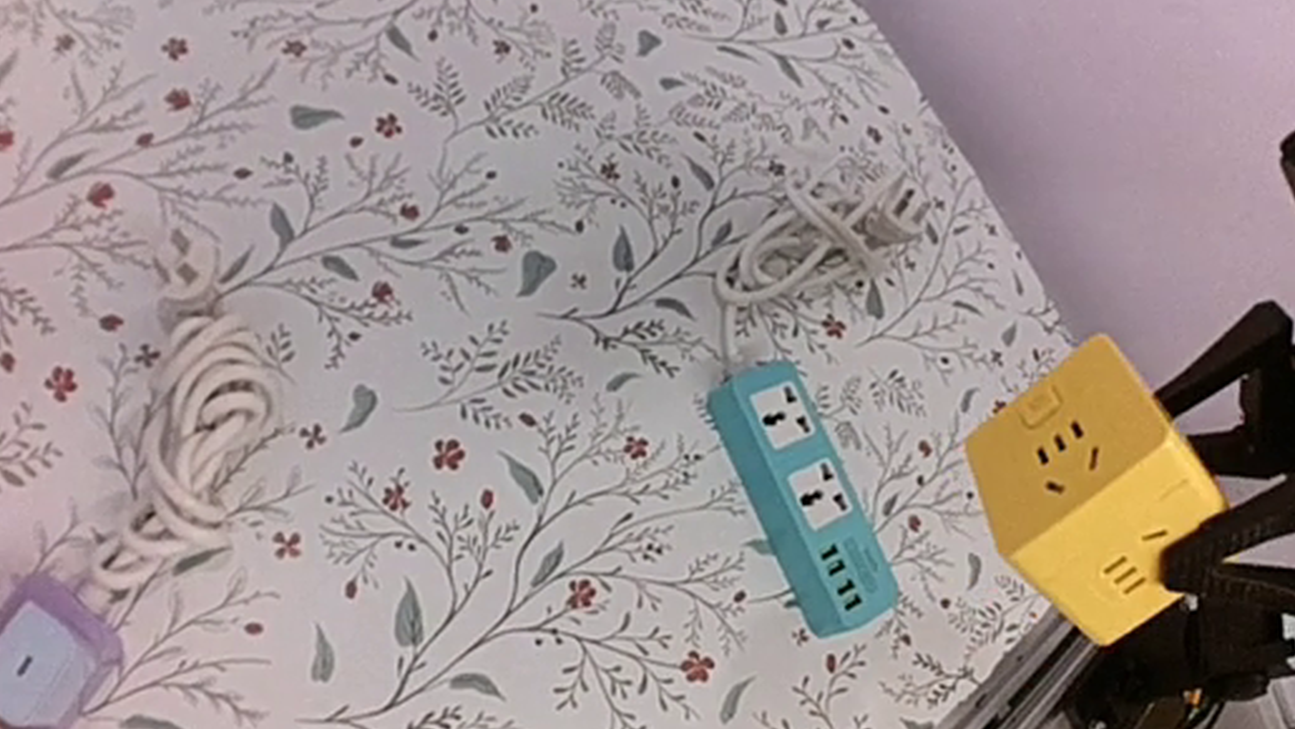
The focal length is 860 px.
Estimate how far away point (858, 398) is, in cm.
56.2
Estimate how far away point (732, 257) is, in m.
0.554
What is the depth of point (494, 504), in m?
0.413
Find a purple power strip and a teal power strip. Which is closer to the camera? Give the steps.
Purple power strip: at (8, 705), depth ≈ 21.3 cm
Teal power strip: at (780, 448), depth ≈ 47.6 cm
Depths: 21.3 < 47.6
Closer to the camera: purple power strip
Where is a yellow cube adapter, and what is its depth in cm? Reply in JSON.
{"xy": [1087, 473], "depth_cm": 21.6}
